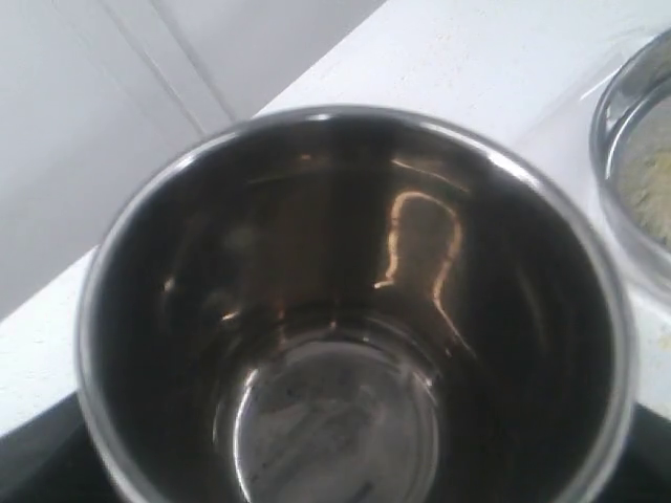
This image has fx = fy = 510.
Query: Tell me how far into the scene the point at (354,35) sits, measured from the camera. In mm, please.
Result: 588 mm
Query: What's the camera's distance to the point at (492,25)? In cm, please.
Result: 50.5 cm
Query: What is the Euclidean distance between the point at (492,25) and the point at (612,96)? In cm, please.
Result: 18.6 cm
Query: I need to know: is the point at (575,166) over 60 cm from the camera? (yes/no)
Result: No
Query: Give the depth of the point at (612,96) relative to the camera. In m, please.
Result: 0.357 m
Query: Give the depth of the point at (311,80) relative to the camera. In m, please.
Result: 0.559 m
